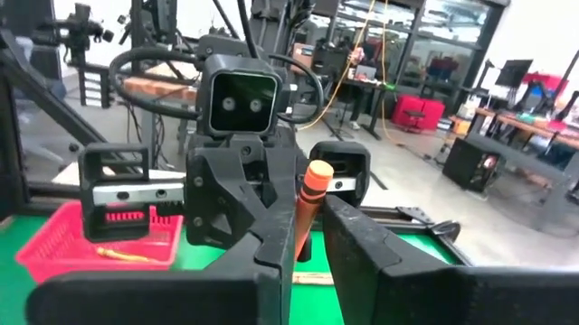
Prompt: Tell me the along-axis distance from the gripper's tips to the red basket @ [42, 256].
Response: 175 millimeters

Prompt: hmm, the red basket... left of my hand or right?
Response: left

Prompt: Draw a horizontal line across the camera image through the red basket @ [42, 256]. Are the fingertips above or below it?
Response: above

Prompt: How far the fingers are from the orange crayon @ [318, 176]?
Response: 17 millimeters

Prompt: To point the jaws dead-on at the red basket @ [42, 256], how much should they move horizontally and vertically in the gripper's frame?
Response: 288 millimeters left; 164 millimeters down

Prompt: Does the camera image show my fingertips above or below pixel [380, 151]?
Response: below

